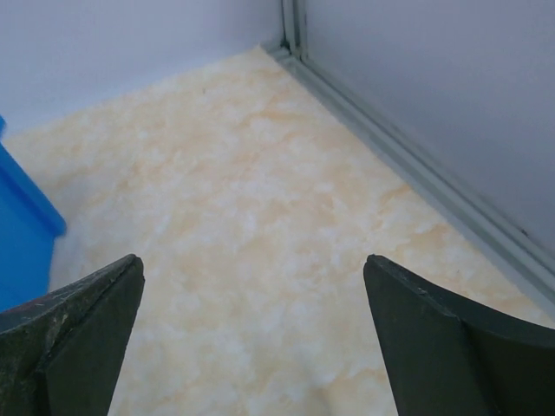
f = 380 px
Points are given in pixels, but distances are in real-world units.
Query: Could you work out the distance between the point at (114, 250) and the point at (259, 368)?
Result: About 0.171 meters, straight-line.
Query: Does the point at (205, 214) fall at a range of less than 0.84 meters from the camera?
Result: yes
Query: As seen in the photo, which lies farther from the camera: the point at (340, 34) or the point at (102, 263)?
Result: It's the point at (340, 34).
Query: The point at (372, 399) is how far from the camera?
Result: Looks like 0.235 meters.
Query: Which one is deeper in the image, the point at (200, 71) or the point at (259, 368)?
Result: I'd go with the point at (200, 71).
